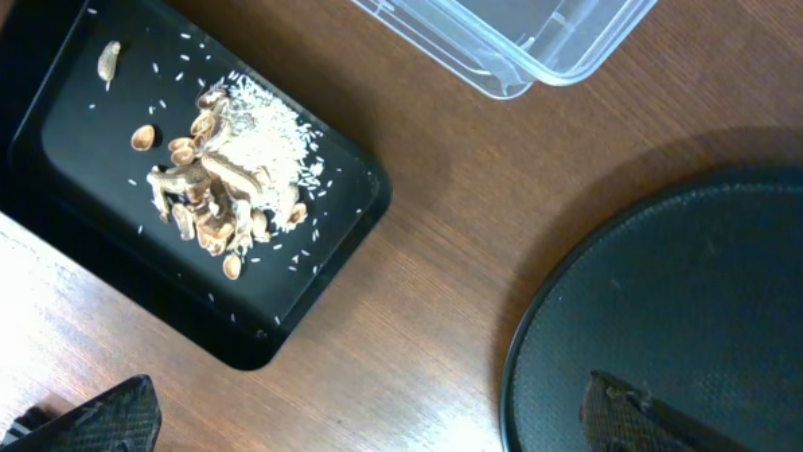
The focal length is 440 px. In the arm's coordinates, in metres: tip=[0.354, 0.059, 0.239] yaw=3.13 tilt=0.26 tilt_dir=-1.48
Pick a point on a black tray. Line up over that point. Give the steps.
Black tray: pixel (47, 166)
Spot straight below the gripper: (382, 223)
Offset right in the image ≈ -0.262 m
Offset up in the image ≈ 0.043 m
Image right, in the arm's axes = (cos(yaw), sin(yaw)) = (cos(3.13), sin(3.13)) = (-1.000, 0.012)
Image up, in the arm's axes = (-sin(yaw), cos(yaw)) = (-0.012, -1.000)
Move = offset right * image right + offset up * image up = -0.262 * (-1.000, 0.012) + 0.043 * (-0.012, -1.000) = (0.261, -0.046) m
Goal = tip + move = (0.354, 0.059) + (0.261, -0.046) = (0.615, 0.013) m
Length of the move = sqrt(0.261^2 + (-0.046)^2) = 0.265 m
Already lined up (within 0.02 m)? 0.265 >= 0.02, so no
